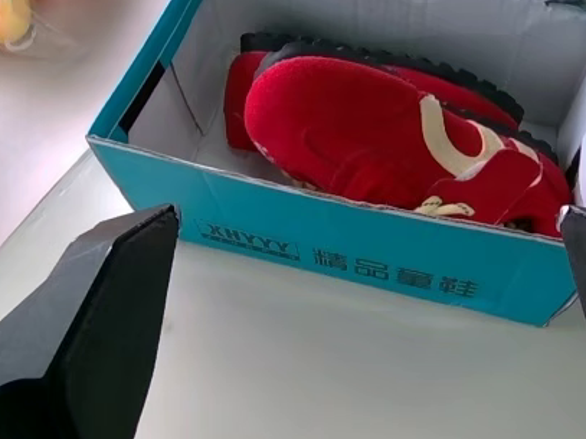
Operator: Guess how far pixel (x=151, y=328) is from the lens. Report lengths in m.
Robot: 0.089 metres
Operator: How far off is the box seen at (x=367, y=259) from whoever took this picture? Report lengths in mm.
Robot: 267 millimetres
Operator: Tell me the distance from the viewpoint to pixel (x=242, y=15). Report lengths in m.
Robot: 0.321 metres
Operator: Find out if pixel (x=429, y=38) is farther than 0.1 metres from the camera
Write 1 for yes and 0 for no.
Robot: 1
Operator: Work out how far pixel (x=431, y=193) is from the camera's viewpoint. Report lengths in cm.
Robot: 24.7 centimetres
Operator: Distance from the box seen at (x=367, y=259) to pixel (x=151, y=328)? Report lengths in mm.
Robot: 187 millimetres
